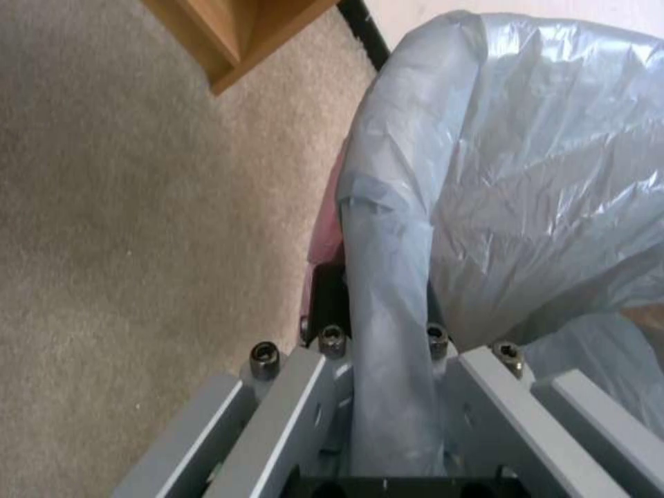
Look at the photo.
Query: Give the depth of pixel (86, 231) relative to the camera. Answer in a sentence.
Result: In camera coordinates, pixel (86, 231) has a depth of 331mm.
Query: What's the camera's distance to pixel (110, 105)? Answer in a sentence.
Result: The camera sees pixel (110, 105) at a depth of 355mm.
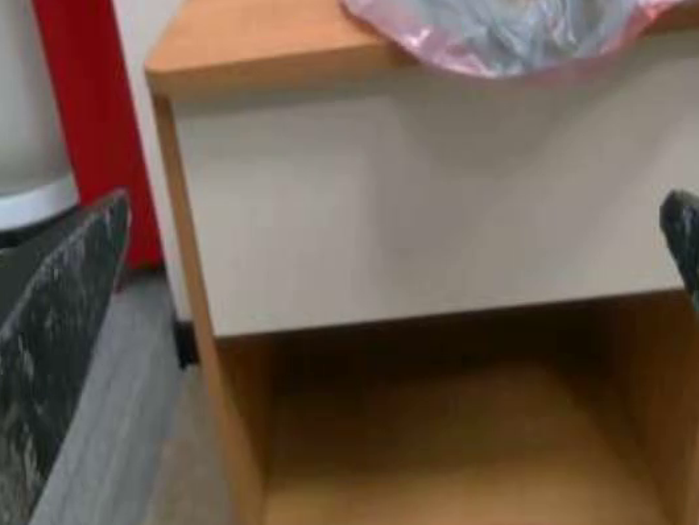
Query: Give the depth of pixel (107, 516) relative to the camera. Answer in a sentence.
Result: In camera coordinates, pixel (107, 516) has a depth of 739mm.
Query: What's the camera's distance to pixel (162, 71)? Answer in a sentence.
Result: The camera sees pixel (162, 71) at a depth of 382mm.
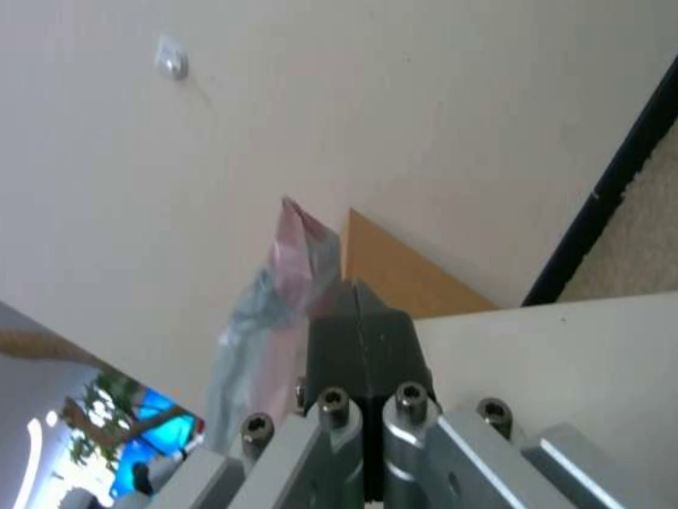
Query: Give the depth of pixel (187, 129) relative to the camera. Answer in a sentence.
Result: In camera coordinates, pixel (187, 129) has a depth of 731mm.
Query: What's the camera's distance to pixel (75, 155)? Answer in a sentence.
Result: The camera sees pixel (75, 155) at a depth of 756mm.
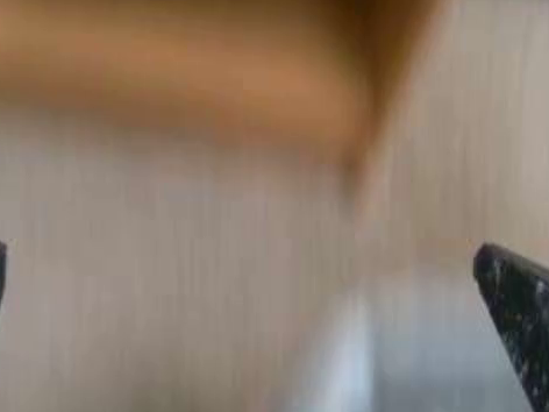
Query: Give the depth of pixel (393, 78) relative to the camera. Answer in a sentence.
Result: In camera coordinates, pixel (393, 78) has a depth of 494mm.
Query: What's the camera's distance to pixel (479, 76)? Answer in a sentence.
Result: The camera sees pixel (479, 76) at a depth of 703mm.
